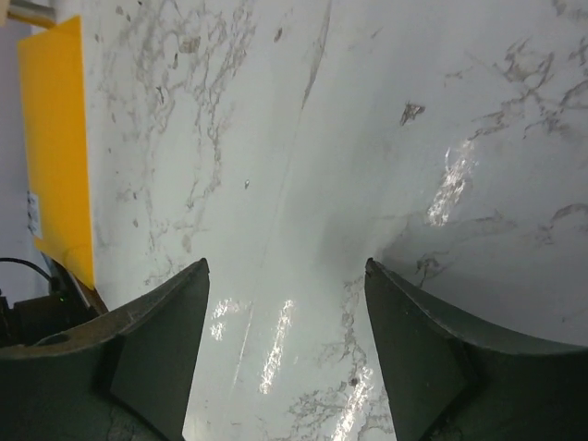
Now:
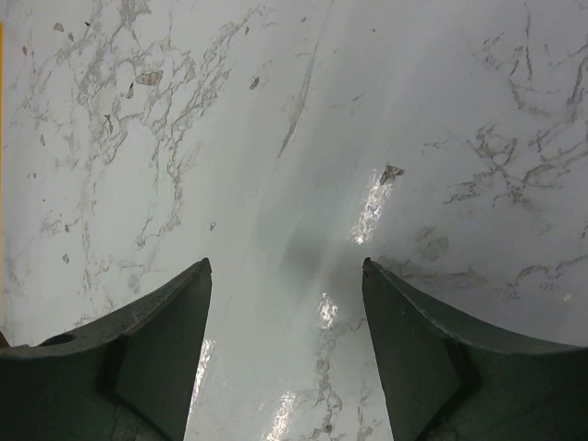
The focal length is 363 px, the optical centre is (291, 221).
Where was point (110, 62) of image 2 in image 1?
[159, 36]
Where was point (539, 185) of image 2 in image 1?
[581, 106]
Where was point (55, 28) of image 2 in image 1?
[117, 11]
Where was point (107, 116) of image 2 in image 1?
[159, 88]
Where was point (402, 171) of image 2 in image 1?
[422, 108]
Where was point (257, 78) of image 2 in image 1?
[280, 28]
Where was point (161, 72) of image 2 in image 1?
[199, 38]
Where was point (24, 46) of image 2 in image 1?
[96, 34]
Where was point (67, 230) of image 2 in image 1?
[135, 197]
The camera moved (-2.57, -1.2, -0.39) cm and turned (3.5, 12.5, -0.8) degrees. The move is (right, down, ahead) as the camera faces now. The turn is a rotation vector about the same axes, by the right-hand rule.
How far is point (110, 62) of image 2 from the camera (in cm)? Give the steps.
In image 1: (159, 36)
Lens distortion: small
Corrected for the turn = (159, 36) rotated by (-3.5, -12.5, 0.8) degrees = (69, 42)
Parallax in x = 69 - 110 = -41 px
Pixels from centre = 69 - 291 = -222 px
Depth = (focal length × move right - pixels from centre × move ahead) / parallax = (363 × (-2.57) - (-222) × (-0.39)) / (-41) = (-932.91 - 86.58) / (-41) = -1019.49 / (-41) = 24.9 cm
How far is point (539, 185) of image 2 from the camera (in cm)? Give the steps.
In image 1: (581, 106)
Lens distortion: small
Corrected for the turn = (581, 106) rotated by (-3.5, -12.5, 0.8) degrees = (467, 146)
Parallax in x = 467 - 539 = -72 px
Pixels from centre = 467 - 291 = 176 px
Depth = (focal length × move right - pixels from centre × move ahead) / parallax = (363 × (-2.57) - 176 × (-0.39)) / (-72) = (-932.91 - (-68.64)) / (-72) = -864.27 / (-72) = 12.0 cm
